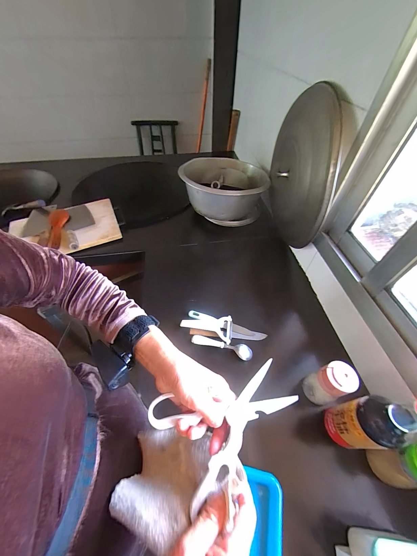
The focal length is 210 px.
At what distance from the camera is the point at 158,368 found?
277 mm

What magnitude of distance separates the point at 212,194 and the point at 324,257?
0.411 m

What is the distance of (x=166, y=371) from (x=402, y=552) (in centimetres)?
38.7

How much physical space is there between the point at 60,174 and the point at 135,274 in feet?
2.501

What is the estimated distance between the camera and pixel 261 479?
1.207 feet

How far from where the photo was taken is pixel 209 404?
260mm

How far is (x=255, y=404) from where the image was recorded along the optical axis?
28.6 centimetres

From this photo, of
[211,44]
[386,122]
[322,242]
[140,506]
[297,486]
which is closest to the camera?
[140,506]

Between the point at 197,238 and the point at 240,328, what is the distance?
424 millimetres

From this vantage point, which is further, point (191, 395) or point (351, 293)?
point (351, 293)

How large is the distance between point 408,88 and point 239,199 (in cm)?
44.3

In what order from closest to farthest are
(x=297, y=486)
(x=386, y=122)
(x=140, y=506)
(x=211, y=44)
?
(x=140, y=506), (x=386, y=122), (x=297, y=486), (x=211, y=44)

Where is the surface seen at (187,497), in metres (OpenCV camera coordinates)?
(-0.024, 0.247, 0.239)

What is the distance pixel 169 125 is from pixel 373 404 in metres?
1.979

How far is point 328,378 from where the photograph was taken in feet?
1.282

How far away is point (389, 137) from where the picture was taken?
431mm

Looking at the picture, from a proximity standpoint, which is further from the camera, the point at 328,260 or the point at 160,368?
the point at 328,260

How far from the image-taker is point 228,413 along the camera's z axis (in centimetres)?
27.4

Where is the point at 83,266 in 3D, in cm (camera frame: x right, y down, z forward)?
(-20.4, -1.8, 34.8)

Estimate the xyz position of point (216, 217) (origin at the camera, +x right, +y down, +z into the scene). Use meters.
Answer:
(0.031, -0.231, 0.816)

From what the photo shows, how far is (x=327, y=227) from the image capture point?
0.642 metres

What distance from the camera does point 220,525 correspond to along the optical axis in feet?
0.664
